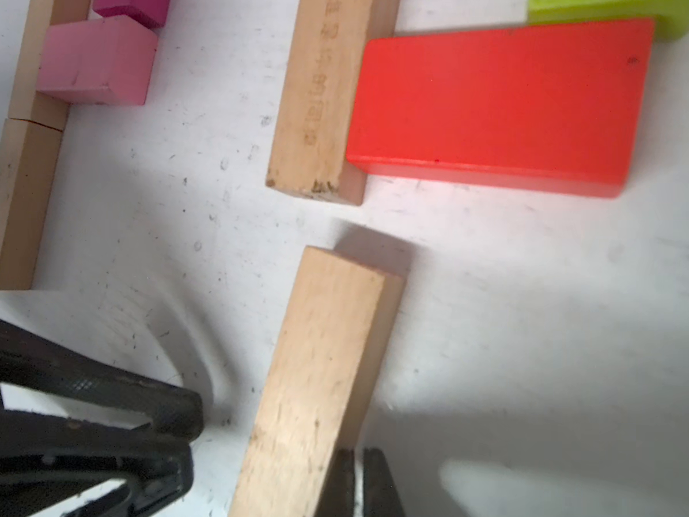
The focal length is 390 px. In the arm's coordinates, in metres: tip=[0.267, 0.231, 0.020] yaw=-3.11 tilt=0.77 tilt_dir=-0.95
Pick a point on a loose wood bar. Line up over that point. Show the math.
Loose wood bar: pixel (321, 384)
Going straight down, the gripper lands at: (374, 458)
Error right in the picture ≈ -0.006 m
Error up in the picture ≈ 0.018 m
Picture right, in the arm's axes = (cos(yaw), sin(yaw)) = (cos(-3.11), sin(-3.11)) = (-1.000, -0.032)
Picture up, in the arm's axes = (-sin(yaw), cos(yaw)) = (0.032, -1.000)
Move = error right × picture right + error up × picture up = -0.006 × (-1.000, -0.032) + 0.018 × (0.032, -1.000) = (0.007, -0.018) m
New position = tip + move = (0.267, 0.231) + (0.007, -0.018) = (0.274, 0.213) m
Distance to move = √(0.007² + (-0.018)²) = 0.019 m
Lined up before moving (within 0.02 m)? 0.019 < 0.02, so yes
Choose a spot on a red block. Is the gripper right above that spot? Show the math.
Red block: pixel (502, 104)
Going straight down, the gripper lands at: (374, 458)
Error right in the picture ≈ 0.038 m
Error up in the picture ≈ 0.076 m
Picture right, in the arm's axes = (cos(yaw), sin(yaw)) = (cos(-3.11), sin(-3.11)) = (-1.000, -0.032)
Picture up, in the arm's axes = (-sin(yaw), cos(yaw)) = (0.032, -1.000)
Move = error right × picture right + error up × picture up = 0.038 × (-1.000, -0.032) + 0.076 × (0.032, -1.000) = (-0.036, -0.077) m
New position = tip + move = (0.267, 0.231) + (-0.036, -0.077) = (0.231, 0.154) m
Distance to move = √((-0.036)² + (-0.077)²) = 0.085 m
Lined up (within 0.02 m)? 0.085 ≥ 0.02, so no
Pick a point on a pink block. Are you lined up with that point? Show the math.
Pink block: pixel (96, 58)
Going straight down, the gripper lands at: (374, 458)
Error right in the picture ≈ -0.111 m
Error up in the picture ≈ 0.128 m
Picture right, in the arm's axes = (cos(yaw), sin(yaw)) = (cos(-3.11), sin(-3.11)) = (-1.000, -0.032)
Picture up, in the arm's axes = (-sin(yaw), cos(yaw)) = (0.032, -1.000)
Move = error right × picture right + error up × picture up = -0.111 × (-1.000, -0.032) + 0.128 × (0.032, -1.000) = (0.115, -0.124) m
New position = tip + move = (0.267, 0.231) + (0.115, -0.124) = (0.382, 0.107) m
Distance to move = √(0.115² + (-0.124)²) = 0.169 m
Lined up (within 0.02 m)? 0.169 ≥ 0.02, so no
